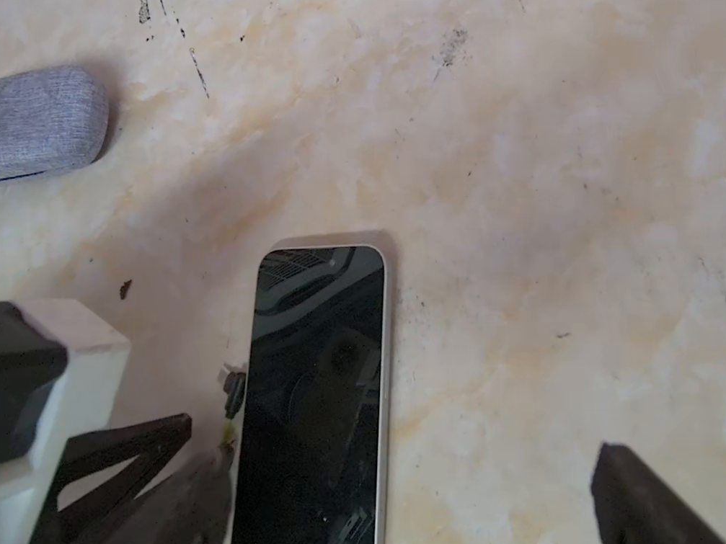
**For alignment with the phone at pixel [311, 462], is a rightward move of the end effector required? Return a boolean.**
False

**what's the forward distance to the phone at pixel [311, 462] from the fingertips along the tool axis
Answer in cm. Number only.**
8.5

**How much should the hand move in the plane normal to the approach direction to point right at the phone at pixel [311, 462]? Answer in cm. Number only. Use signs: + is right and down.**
(-4.4, 10.1)

